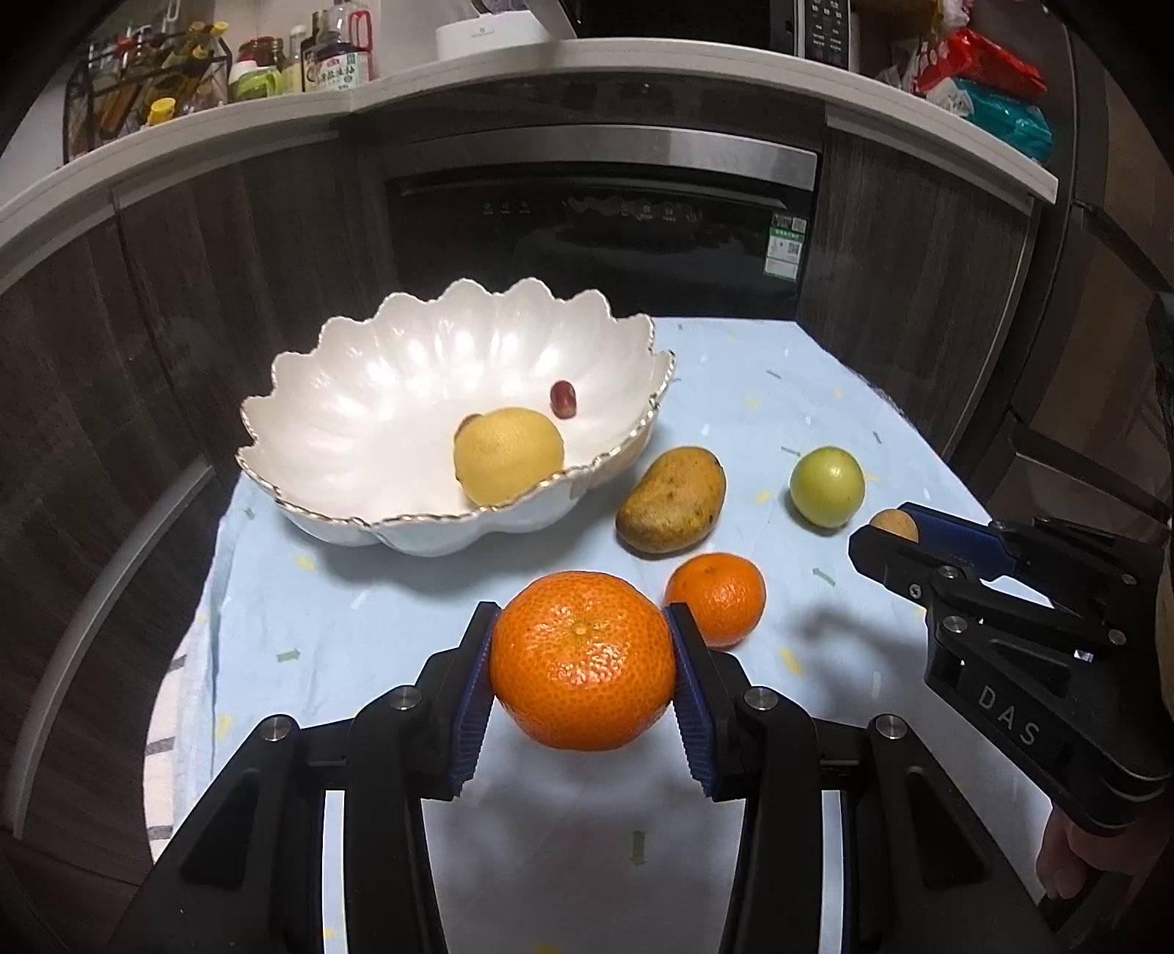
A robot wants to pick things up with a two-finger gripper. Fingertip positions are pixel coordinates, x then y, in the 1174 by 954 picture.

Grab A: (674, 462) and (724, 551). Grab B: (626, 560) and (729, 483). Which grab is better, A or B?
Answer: B

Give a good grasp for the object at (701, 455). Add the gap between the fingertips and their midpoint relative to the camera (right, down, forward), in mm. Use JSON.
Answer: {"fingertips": [[610, 498], [737, 516]], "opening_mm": 74, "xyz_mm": [54, 4, 253]}

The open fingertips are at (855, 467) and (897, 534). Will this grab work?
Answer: No

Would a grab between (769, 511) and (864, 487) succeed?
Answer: Yes

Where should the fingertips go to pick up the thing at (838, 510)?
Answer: [[774, 473], [867, 527]]

